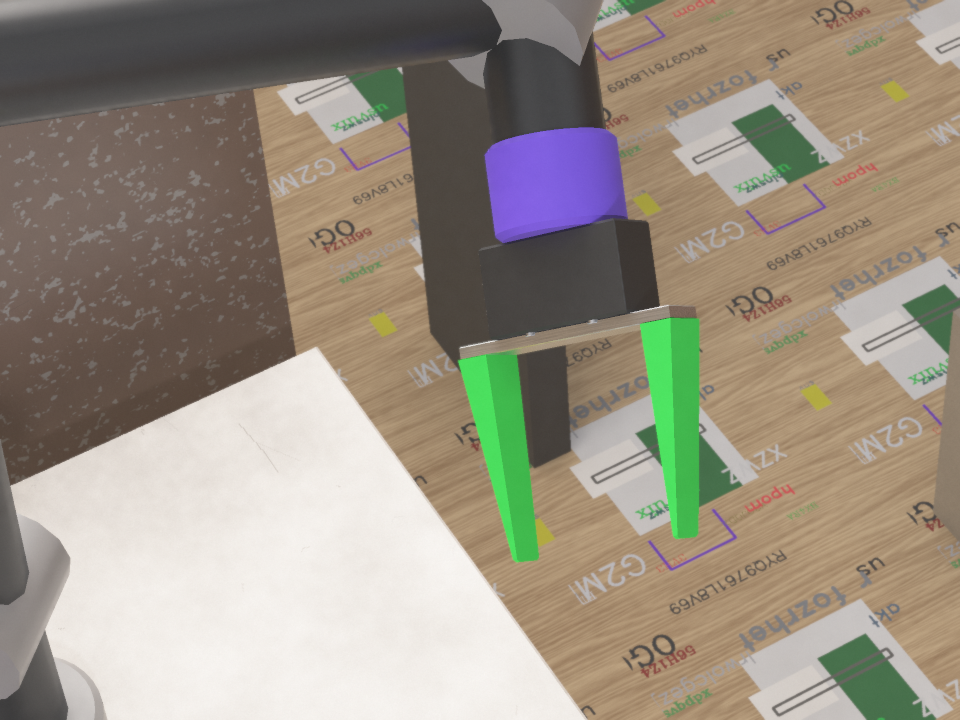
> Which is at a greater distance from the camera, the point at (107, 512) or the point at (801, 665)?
The point at (801, 665)
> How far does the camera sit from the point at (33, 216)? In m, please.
1.62 m
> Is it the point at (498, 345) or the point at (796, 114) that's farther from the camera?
The point at (796, 114)
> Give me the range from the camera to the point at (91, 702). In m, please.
1.51 m
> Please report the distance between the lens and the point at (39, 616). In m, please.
1.42 m
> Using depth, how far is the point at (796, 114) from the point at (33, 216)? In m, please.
1.60 m
